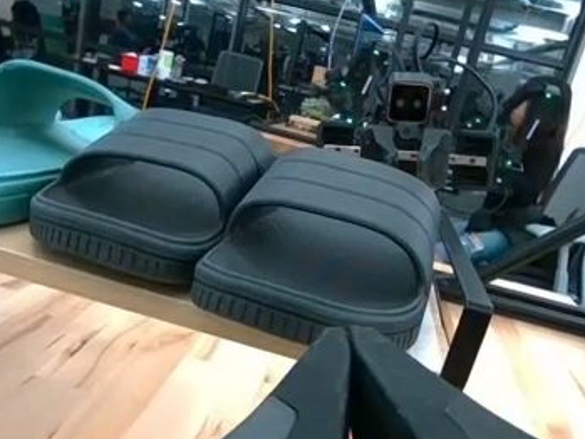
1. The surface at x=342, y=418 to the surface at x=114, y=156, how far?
22cm.
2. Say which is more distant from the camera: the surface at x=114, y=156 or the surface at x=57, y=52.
The surface at x=57, y=52.
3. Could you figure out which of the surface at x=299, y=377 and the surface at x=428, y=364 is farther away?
The surface at x=428, y=364.
